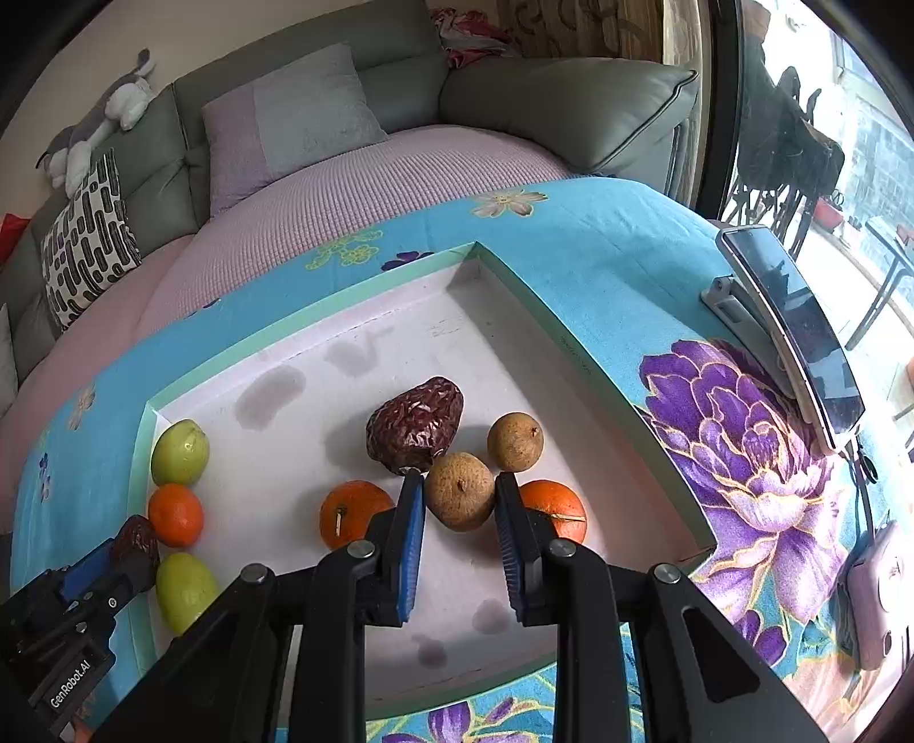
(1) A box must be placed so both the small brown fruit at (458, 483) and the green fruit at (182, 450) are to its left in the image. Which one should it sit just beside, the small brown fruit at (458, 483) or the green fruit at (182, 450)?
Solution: the small brown fruit
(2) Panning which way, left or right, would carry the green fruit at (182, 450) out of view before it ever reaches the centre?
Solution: right
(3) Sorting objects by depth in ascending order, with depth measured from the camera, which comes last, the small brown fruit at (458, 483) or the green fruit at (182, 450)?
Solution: the green fruit
